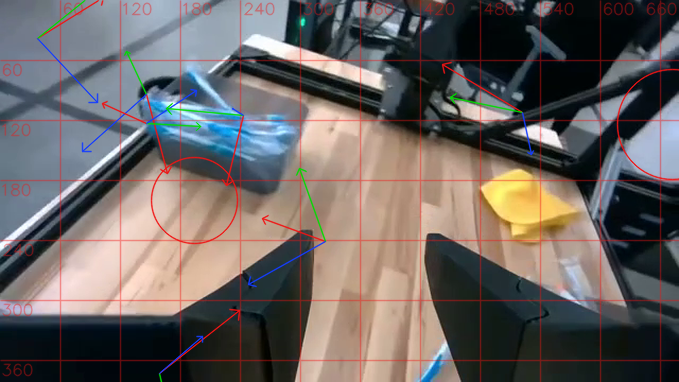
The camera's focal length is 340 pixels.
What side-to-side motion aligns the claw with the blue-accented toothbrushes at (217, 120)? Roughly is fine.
180 mm left, approximately.
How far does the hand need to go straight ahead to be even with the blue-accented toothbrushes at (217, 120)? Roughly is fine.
Approximately 376 mm.
